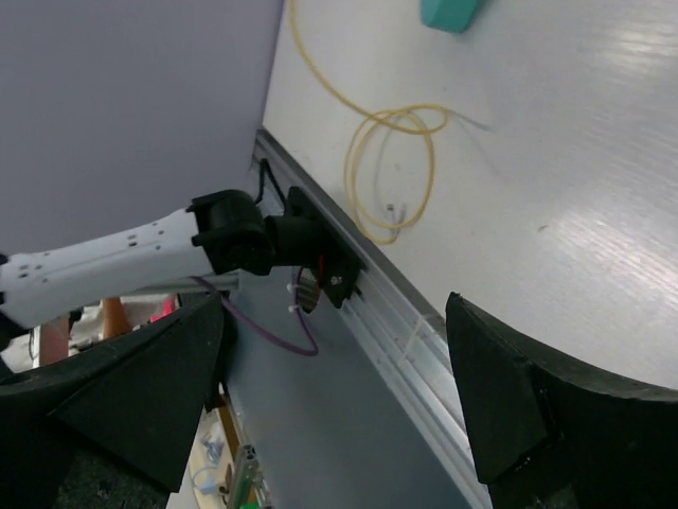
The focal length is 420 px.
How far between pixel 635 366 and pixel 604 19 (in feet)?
0.634

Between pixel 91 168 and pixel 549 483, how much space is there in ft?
2.393

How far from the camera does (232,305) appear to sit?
855mm

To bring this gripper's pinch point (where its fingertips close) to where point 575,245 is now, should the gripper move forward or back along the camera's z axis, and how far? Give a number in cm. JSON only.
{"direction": "forward", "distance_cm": 9.9}

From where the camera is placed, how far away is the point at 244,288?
31.98 inches

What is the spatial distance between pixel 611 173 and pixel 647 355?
10.0cm

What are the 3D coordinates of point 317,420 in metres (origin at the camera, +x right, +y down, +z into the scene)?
(-0.040, 0.221, 0.546)

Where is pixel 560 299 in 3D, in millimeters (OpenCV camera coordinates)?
(132, 29, 257)

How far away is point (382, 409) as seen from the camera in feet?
1.371

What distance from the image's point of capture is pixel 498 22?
0.968 feet

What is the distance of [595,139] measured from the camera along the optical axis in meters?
0.238

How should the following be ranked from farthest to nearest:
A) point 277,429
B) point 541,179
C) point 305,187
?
point 277,429 > point 305,187 > point 541,179

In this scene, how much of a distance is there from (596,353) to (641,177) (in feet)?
0.331

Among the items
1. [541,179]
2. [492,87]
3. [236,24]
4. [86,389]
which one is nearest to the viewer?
[86,389]

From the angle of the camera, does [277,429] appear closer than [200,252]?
No

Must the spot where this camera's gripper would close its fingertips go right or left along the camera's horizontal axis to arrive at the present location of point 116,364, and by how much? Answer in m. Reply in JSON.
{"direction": "left", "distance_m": 0.042}

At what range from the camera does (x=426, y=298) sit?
0.365 meters

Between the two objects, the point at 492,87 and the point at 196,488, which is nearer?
the point at 492,87

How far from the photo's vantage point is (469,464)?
319 millimetres

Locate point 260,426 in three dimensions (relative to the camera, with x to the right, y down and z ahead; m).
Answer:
(-0.157, 0.313, 0.745)

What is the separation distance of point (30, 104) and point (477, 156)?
600mm

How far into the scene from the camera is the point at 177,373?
11.0cm

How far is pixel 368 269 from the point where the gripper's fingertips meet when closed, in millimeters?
292

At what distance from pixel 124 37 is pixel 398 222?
18.93 inches

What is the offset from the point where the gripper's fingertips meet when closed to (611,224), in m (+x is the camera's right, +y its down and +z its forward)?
(0.153, -0.034, 0.082)

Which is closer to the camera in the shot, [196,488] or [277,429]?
[277,429]

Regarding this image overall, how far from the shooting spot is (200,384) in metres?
0.127
